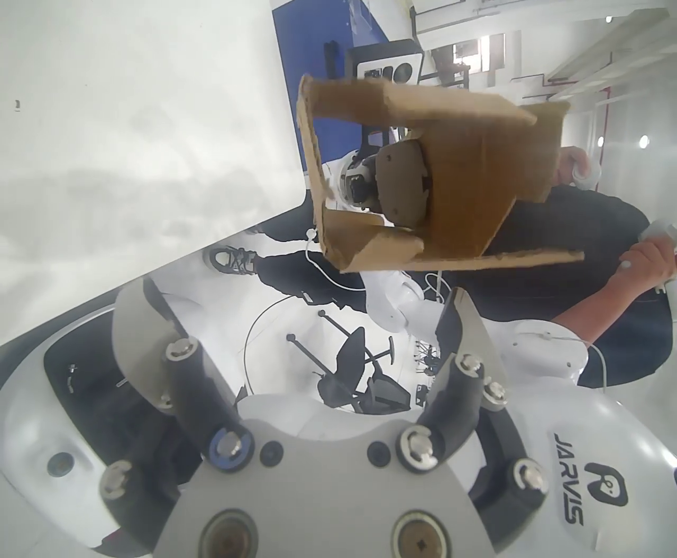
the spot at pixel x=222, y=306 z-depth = 125.9 cm
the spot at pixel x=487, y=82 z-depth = 531.4 cm
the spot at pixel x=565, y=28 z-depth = 415.0 cm
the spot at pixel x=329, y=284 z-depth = 94.4 cm
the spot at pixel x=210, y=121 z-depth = 41.7 cm
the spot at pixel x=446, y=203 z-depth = 14.7 cm
